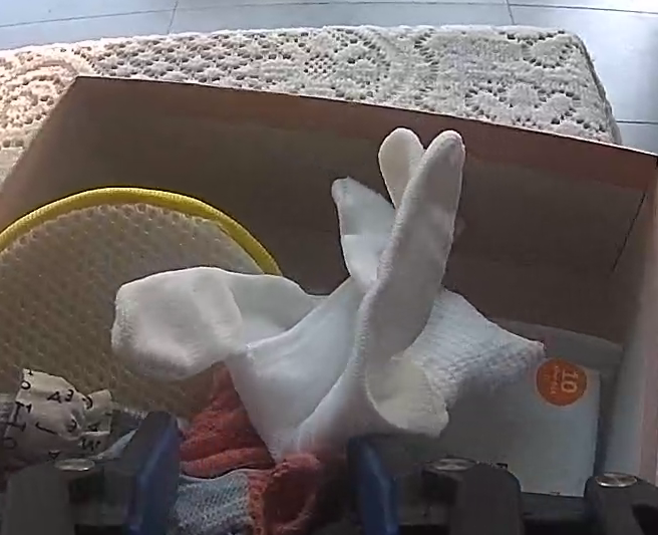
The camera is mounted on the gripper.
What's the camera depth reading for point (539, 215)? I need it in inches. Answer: 9.6 inches.
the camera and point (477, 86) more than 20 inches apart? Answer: No.
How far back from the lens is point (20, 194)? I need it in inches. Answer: 8.8 inches.
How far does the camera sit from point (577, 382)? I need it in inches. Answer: 8.6 inches.
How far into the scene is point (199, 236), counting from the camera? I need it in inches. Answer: 8.1 inches.
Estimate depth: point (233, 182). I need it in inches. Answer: 10.1 inches.
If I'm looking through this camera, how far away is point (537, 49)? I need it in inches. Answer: 13.5 inches.
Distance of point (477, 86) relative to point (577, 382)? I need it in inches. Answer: 6.4 inches.
